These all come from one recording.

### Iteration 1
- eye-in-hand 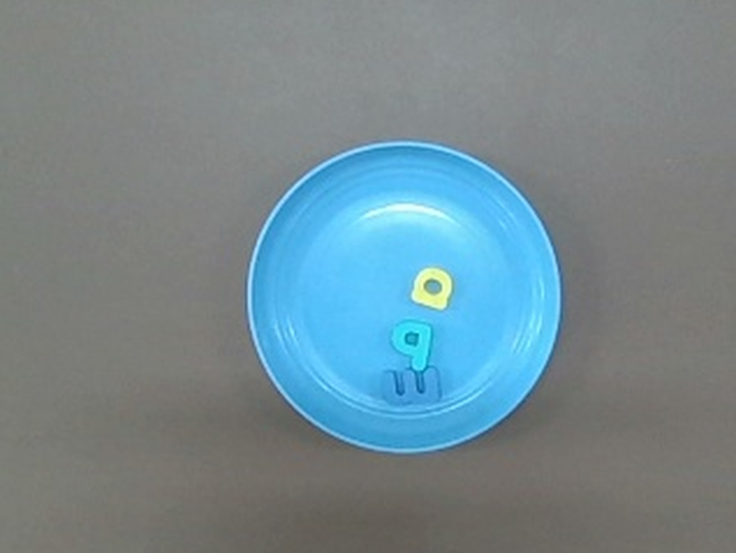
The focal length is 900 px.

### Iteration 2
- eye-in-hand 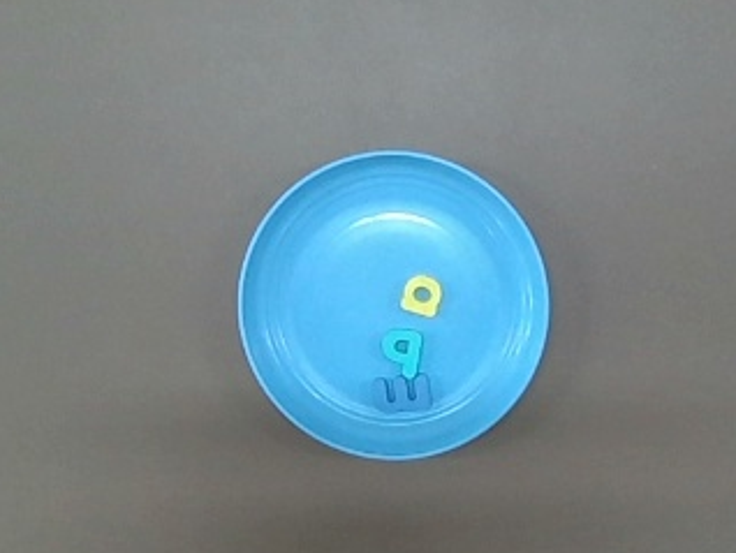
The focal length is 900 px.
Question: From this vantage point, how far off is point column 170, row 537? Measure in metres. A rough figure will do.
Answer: 0.61

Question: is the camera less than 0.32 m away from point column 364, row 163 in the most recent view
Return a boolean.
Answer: False

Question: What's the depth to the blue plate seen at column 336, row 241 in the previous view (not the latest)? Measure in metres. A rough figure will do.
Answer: 0.58

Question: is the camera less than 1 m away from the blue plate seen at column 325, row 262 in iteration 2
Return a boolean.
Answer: True

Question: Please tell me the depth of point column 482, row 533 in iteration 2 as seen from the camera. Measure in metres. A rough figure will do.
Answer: 0.60

